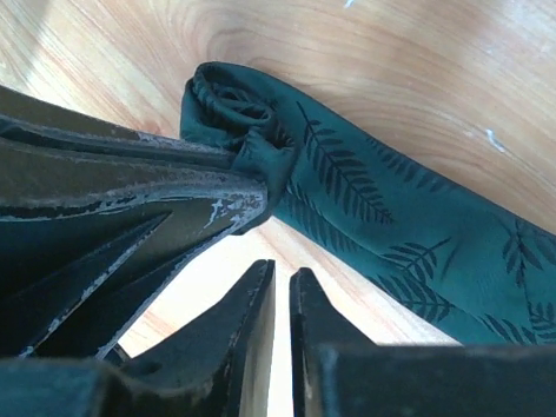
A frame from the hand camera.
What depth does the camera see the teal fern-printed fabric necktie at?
0.137m
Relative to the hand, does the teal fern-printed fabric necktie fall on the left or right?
right
